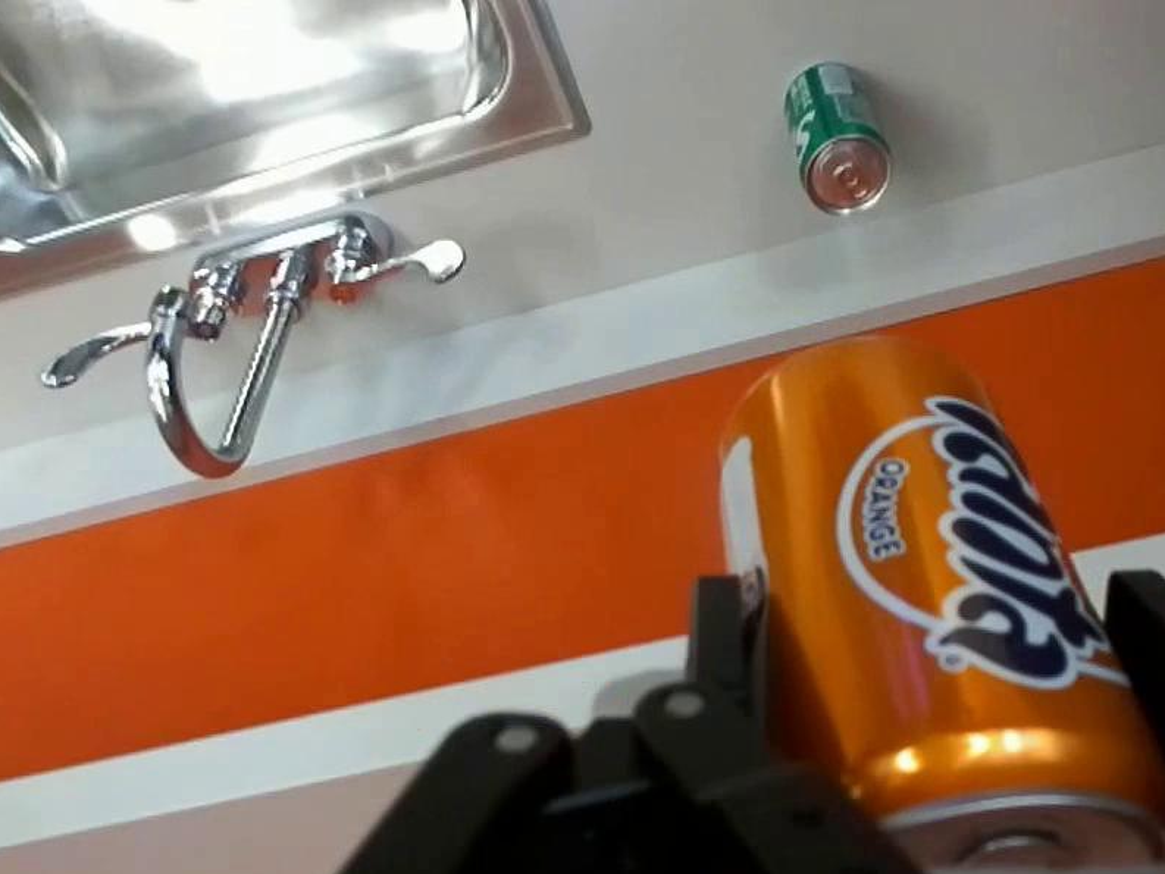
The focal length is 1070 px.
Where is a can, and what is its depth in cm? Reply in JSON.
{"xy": [954, 702], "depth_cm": 13.2}
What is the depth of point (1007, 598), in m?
0.142
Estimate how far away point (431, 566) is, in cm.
70.0
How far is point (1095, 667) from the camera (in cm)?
13.9
